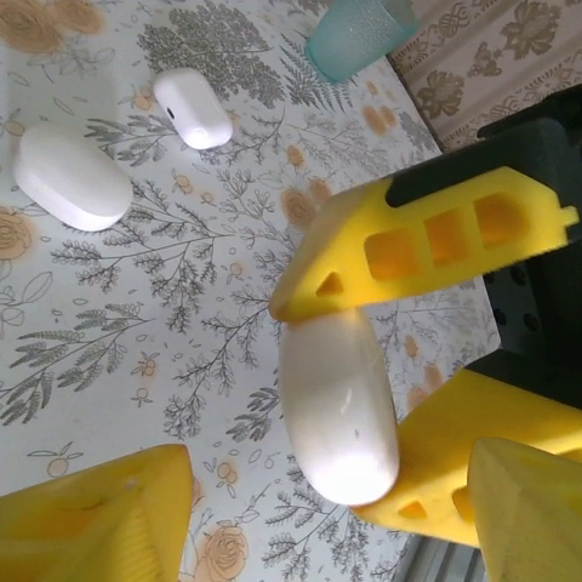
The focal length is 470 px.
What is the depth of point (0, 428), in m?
0.203
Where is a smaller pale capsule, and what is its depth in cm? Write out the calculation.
Position in the image: (193, 108)
Edge pixels: (170, 70), (215, 145)
Apparent size = √((215 - 170)² + (145 - 70)²) = 87 px
Real size ≈ 5.7 cm
Depth = focal length × real size / apparent size = 470 × 5.7 / 87 = 30.8 cm
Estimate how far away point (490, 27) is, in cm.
61.5
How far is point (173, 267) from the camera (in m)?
0.293
